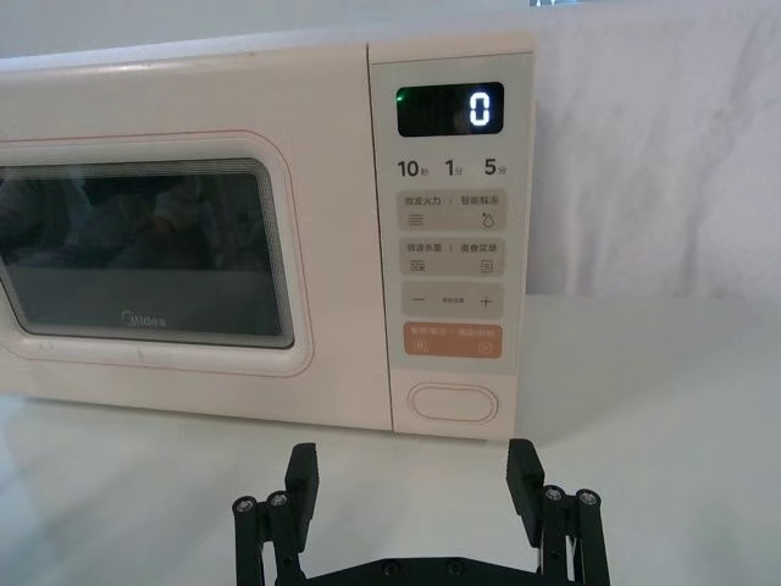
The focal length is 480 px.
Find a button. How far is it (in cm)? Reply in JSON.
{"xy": [453, 401], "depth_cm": 30.7}
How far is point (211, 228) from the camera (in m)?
0.29
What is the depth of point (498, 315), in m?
0.28
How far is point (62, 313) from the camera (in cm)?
34.8
